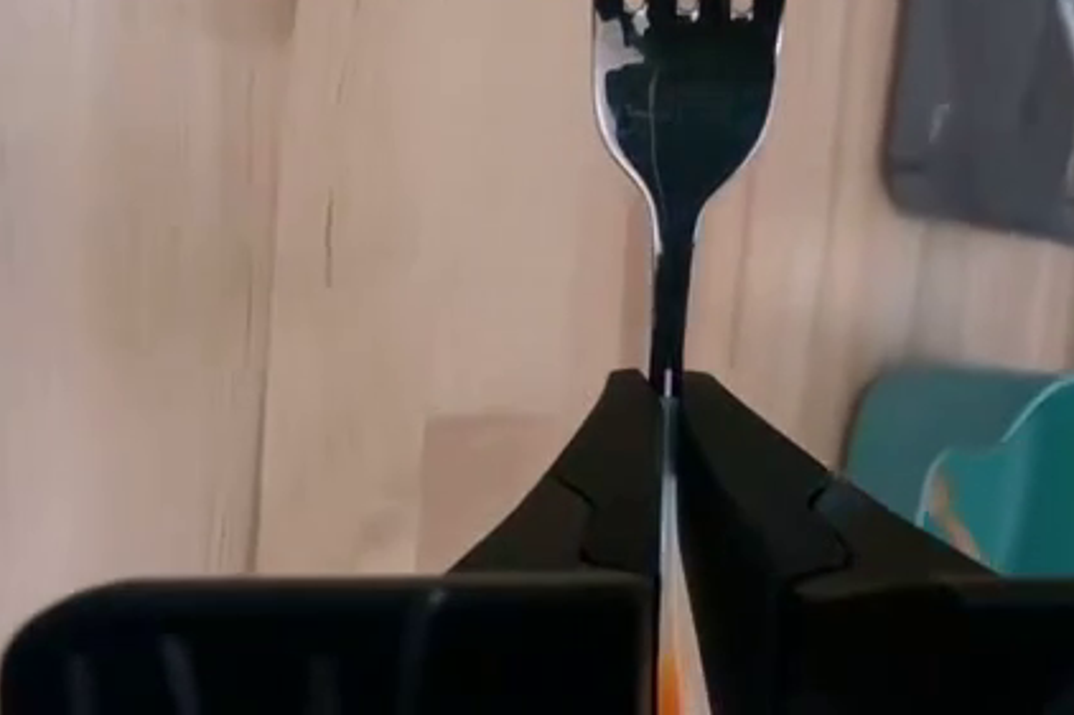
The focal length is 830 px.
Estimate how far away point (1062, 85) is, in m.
0.332
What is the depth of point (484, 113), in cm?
25.0
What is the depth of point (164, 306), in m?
0.213
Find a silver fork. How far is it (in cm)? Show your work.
Location: (685, 64)
Edges: (596, 99), (769, 105)
Size in pixels = √((769 - 596)² + (105 - 99)²) = 173 px
Actual size ≈ 1.9 cm
Distance from the camera = focal length × actual size / size in pixels = 830 × 1.9 / 173 = 9.1 cm
